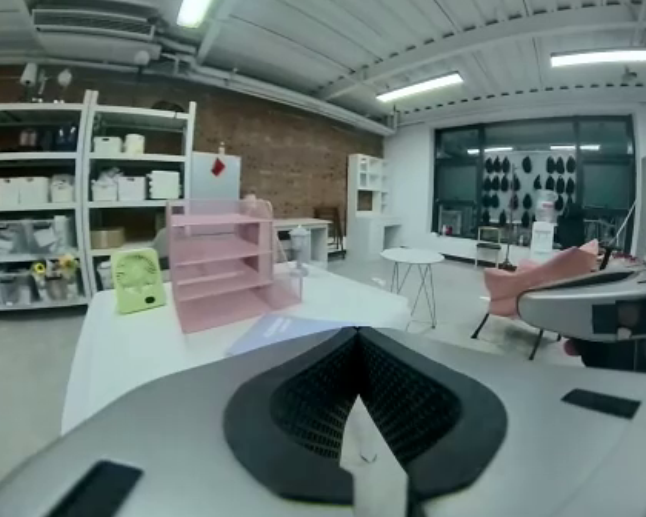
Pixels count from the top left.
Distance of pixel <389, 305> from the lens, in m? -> 0.65 metres
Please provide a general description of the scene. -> The photo shows a bright indoor workspace with a brick wall, a white ceiling and long ceiling lights. A white table in front holds several items, while shelving, a small round table and a pink chair stand around the room. Part of a grey and black gripper is visible in the foreground.
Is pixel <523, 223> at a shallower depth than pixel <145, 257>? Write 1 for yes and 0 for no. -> 0
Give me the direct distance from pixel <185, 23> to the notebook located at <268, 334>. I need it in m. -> 2.32 metres
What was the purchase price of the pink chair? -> The photo does not show what the pink chair cost, so its price cannot be determined.
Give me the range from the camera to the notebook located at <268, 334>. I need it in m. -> 0.51 metres
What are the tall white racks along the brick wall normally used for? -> Storing and organising items.
